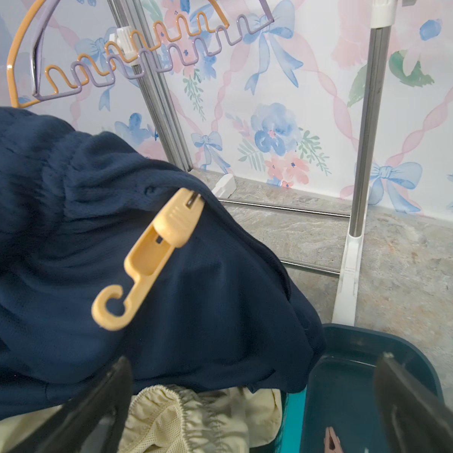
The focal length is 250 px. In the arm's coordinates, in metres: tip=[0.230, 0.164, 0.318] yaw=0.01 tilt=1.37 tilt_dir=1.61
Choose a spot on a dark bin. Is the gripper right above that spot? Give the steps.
Dark bin: pixel (402, 354)
Spot straight below the gripper: below the picture
Error right in the picture ≈ 0.154 m
Error up in the picture ≈ 0.127 m
Picture right, in the arm's axes = (cos(yaw), sin(yaw)) = (cos(0.01), sin(0.01)) = (1.000, 0.010)
Picture up, in the arm's axes = (-sin(yaw), cos(yaw)) = (-0.010, 1.000)
Move = error right × picture right + error up × picture up = 0.154 × (1.000, 0.010) + 0.127 × (-0.010, 1.000) = (0.153, 0.129) m
Target = tip + move = (0.230, 0.164) + (0.153, 0.129) = (0.383, 0.293) m
Length of the move = √(0.153² + 0.129²) = 0.200 m
Lined up (within 0.02 m)? 0.200 ≥ 0.02, so no
